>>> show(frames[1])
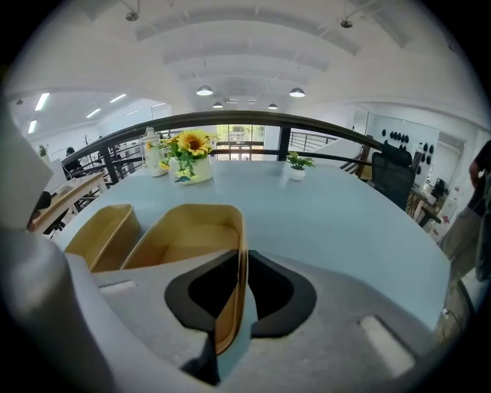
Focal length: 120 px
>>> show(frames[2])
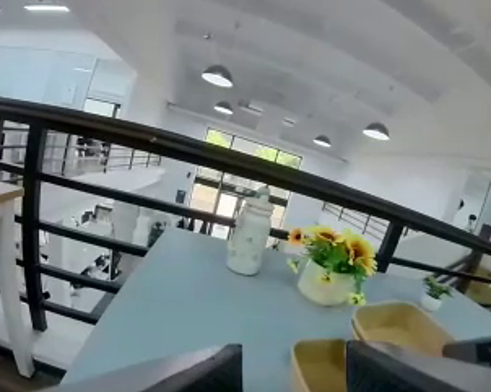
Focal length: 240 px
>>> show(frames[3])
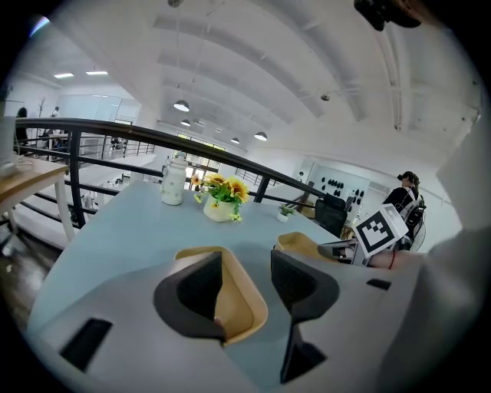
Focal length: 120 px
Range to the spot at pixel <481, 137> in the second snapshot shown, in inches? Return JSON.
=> {"answer_in": 119.8}
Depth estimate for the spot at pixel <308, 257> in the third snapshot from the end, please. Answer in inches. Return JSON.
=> {"answer_in": 6.0}
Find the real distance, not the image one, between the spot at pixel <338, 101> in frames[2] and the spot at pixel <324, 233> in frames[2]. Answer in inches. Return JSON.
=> {"answer_in": 218.2}
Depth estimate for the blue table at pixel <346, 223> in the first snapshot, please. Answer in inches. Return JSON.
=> {"answer_in": 8.1}
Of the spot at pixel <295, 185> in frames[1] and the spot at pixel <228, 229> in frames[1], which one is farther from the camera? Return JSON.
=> {"answer": "spot at pixel <295, 185> in frames[1]"}
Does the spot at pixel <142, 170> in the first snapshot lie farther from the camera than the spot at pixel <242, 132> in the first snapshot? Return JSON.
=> {"answer": false}
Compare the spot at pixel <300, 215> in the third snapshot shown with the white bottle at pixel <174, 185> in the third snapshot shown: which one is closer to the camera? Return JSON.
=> {"answer": "white bottle at pixel <174, 185> in the third snapshot shown"}
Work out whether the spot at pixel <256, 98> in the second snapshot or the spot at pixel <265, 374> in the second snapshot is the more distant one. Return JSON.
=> {"answer": "spot at pixel <256, 98> in the second snapshot"}
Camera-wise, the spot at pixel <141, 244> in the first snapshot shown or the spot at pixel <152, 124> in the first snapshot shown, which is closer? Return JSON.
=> {"answer": "spot at pixel <141, 244> in the first snapshot shown"}
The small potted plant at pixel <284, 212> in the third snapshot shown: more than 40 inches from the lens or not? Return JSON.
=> {"answer": false}
